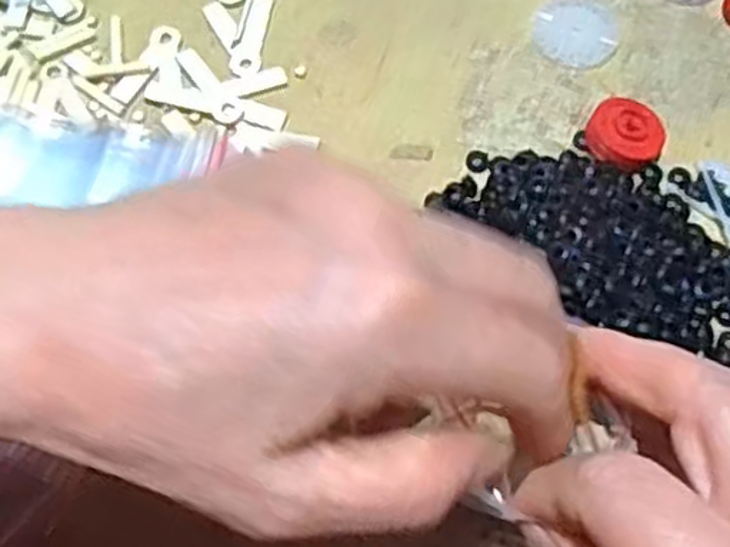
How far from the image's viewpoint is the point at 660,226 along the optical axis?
38.0 centimetres

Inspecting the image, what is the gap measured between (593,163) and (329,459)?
0.243 m

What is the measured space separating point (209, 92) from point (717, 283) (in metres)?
0.231

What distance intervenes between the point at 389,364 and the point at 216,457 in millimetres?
40

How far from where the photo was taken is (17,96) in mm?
402

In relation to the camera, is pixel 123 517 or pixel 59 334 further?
pixel 123 517

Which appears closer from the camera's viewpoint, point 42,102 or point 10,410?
point 10,410

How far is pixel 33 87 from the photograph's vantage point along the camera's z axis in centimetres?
40.5

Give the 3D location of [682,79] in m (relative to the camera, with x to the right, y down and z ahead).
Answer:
(0.146, -0.090, 0.422)

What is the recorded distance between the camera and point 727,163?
1.318 feet

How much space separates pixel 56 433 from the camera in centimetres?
18.8

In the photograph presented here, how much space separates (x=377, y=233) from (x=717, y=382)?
0.087 meters

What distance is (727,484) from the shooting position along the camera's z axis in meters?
0.205

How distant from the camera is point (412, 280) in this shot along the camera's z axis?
18.7 centimetres

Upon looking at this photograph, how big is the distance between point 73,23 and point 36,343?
28.0cm

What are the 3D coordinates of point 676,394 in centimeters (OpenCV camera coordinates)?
(7.2, 2.8, 21.5)

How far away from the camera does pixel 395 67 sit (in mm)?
422

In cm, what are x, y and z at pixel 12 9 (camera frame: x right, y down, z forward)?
(-16.6, -12.4, 42.0)

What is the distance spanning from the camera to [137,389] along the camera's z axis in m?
0.183

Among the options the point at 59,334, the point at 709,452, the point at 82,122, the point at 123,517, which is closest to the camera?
the point at 59,334

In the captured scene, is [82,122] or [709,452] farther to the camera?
[82,122]

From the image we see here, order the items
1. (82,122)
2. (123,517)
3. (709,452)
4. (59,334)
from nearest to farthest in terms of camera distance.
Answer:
(59,334) → (709,452) → (123,517) → (82,122)

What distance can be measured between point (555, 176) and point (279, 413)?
0.233 m
